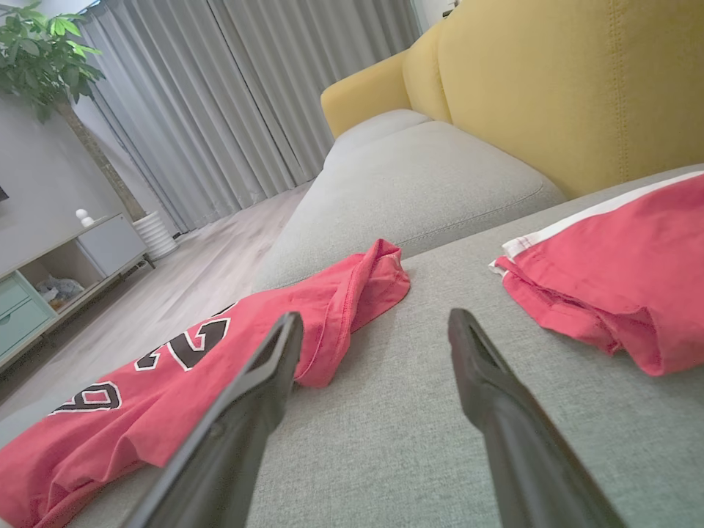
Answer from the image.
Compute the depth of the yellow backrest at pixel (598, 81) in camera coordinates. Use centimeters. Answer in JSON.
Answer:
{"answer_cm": 46.2}
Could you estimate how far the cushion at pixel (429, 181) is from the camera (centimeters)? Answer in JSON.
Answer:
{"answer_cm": 67.2}
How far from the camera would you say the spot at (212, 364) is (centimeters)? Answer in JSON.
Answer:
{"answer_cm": 24.5}
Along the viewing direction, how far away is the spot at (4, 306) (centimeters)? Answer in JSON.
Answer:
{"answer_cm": 184.1}
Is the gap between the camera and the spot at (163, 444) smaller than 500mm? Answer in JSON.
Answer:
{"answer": true}
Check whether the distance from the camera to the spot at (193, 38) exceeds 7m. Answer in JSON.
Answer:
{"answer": false}
